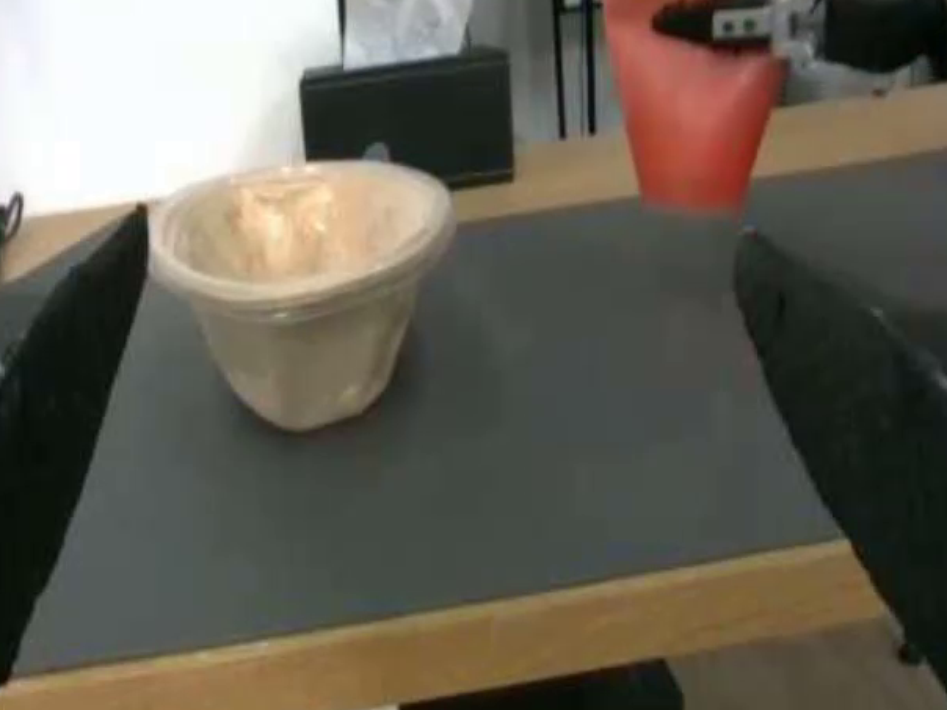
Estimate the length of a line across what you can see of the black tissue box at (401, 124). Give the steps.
Real span ≈ 19.5 cm
Opposite edges: (305, 135), (511, 112)
Span in the image = √((511 − 305)² + (135 − 112)²) = 207 px
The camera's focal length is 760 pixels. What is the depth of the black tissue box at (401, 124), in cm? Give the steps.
Distance = focal length × real span ÷ span in the image = 760 × 19.5 ÷ 207 = 71.6 cm
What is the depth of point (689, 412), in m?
0.339
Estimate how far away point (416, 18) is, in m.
0.744
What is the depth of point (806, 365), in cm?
10.5
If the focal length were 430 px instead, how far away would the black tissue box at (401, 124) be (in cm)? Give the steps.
Distance = focal length × real span ÷ span in the image = 430 × 19.5 ÷ 207 = 40.5 cm
